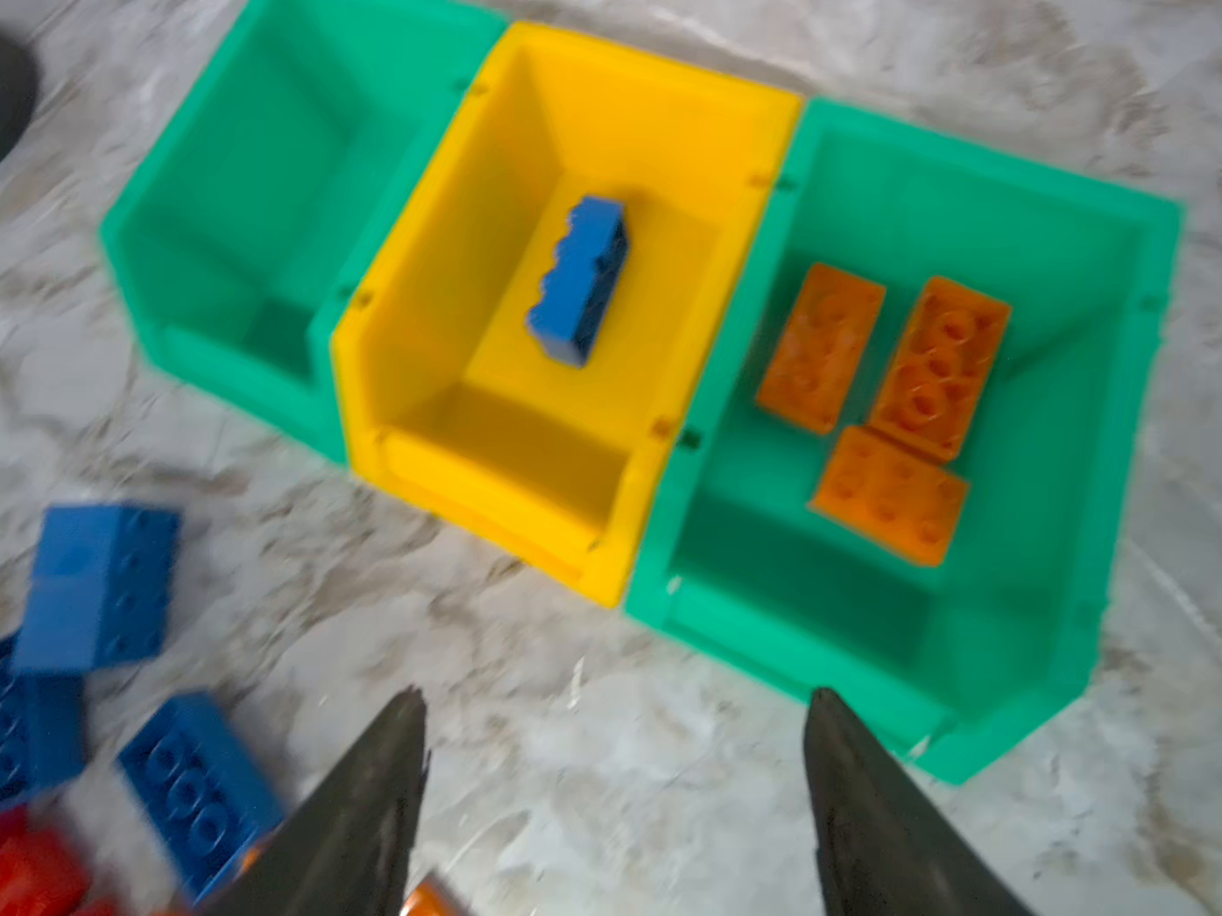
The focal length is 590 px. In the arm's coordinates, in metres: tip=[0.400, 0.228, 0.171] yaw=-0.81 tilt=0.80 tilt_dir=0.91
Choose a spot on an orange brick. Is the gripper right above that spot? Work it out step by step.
Orange brick: at (899, 499)
Spot straight below the gripper: (671, 653)
Gap right in the picture: about 0.086 m
Gap up in the picture: about 0.053 m
Picture right, in the arm's axes = (cos(yaw), sin(yaw)) = (cos(-0.81), sin(-0.81)) = (0.689, -0.724)
Picture up, in the arm's axes = (-sin(yaw), cos(yaw)) = (0.724, 0.689)
Move = gap right * picture right + gap up * picture up = 0.086 * (0.689, -0.724) + 0.053 * (0.724, 0.689) = (0.098, -0.026) m
Goal = tip + move = (0.400, 0.228) + (0.098, -0.026) = (0.498, 0.202) m
Length of the move = sqrt(0.098^2 + (-0.026)^2) = 0.101 m
Lined up (within 0.02 m)? 0.101 >= 0.02, so no
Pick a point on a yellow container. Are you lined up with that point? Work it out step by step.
Yellow container: at (525, 445)
Spot straight below the gripper: (671, 653)
Gap right in the picture: about -0.064 m
Gap up in the picture: about 0.080 m
Picture right, in the arm's axes = (cos(yaw), sin(yaw)) = (cos(-0.81), sin(-0.81)) = (0.689, -0.724)
Picture up, in the arm's axes = (-sin(yaw), cos(yaw)) = (0.724, 0.689)
Move = gap right * picture right + gap up * picture up = -0.064 * (0.689, -0.724) + 0.080 * (0.724, 0.689) = (0.014, 0.101) m
Goal = tip + move = (0.400, 0.228) + (0.014, 0.101) = (0.414, 0.329) m
Length of the move = sqrt(0.014^2 + 0.101^2) = 0.102 m
Lined up (within 0.02 m)? 0.102 >= 0.02, so no
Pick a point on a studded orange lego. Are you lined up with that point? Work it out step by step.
Studded orange lego: at (834, 313)
Spot straight below the gripper: (671, 653)
Gap right in the picture: about 0.073 m
Gap up in the picture: about 0.127 m
Picture right, in the arm's axes = (cos(yaw), sin(yaw)) = (cos(-0.81), sin(-0.81)) = (0.689, -0.724)
Picture up, in the arm's axes = (-sin(yaw), cos(yaw)) = (0.724, 0.689)
Move = gap right * picture right + gap up * picture up = 0.073 * (0.689, -0.724) + 0.127 * (0.724, 0.689) = (0.142, 0.035) m
Goal = tip + move = (0.400, 0.228) + (0.142, 0.035) = (0.542, 0.263) m
Length of the move = sqrt(0.142^2 + 0.035^2) = 0.146 m
Lined up (within 0.02 m)? 0.146 >= 0.02, so no
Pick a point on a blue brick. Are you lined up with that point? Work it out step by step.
Blue brick: at (198, 784)
Spot straight below the gripper: (671, 653)
Gap right in the picture: about -0.188 m
Gap up in the picture: about -0.048 m
Picture right, in the arm's axes = (cos(yaw), sin(yaw)) = (cos(-0.81), sin(-0.81)) = (0.689, -0.724)
Picture up, in the arm's axes = (-sin(yaw), cos(yaw)) = (0.724, 0.689)
Move = gap right * picture right + gap up * picture up = -0.188 * (0.689, -0.724) + (-0.048) * (0.724, 0.689) = (-0.164, 0.103) m
Goal = tip + move = (0.400, 0.228) + (-0.164, 0.103) = (0.236, 0.331) m
Length of the move = sqrt((-0.164)^2 + 0.103^2) = 0.194 m
Lined up (within 0.02 m)? 0.194 >= 0.02, so no
